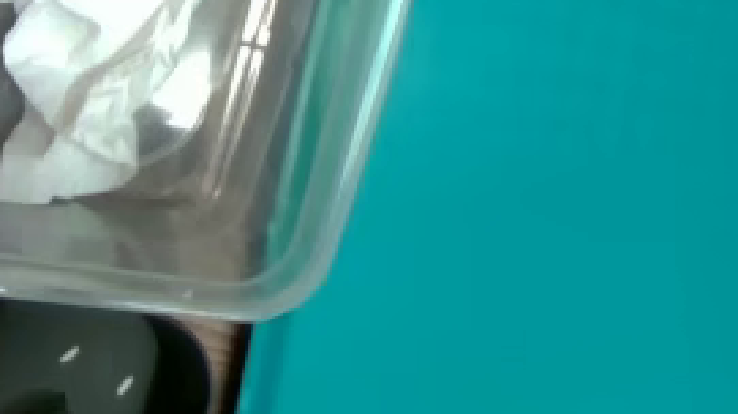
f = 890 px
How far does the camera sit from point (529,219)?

about 35 cm

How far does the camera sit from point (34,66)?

about 26 cm

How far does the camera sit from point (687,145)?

about 37 cm

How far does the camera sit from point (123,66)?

about 27 cm

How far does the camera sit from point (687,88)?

about 37 cm

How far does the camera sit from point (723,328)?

about 40 cm

